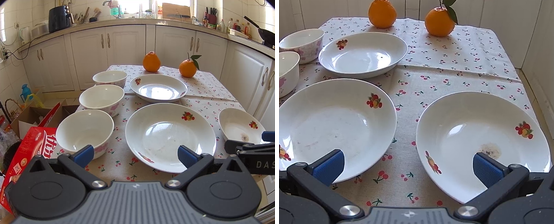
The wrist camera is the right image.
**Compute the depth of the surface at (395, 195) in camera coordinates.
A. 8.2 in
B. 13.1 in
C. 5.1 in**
A.

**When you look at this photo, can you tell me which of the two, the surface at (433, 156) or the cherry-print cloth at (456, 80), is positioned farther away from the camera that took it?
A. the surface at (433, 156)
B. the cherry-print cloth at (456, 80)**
B.

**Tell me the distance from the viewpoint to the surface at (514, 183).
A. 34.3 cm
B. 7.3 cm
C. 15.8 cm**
B.

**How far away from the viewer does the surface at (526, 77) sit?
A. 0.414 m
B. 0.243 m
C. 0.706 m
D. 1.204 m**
D.

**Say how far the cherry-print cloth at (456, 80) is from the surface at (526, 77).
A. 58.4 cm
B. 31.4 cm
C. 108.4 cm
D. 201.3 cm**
C.

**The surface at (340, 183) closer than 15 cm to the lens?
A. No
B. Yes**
A.

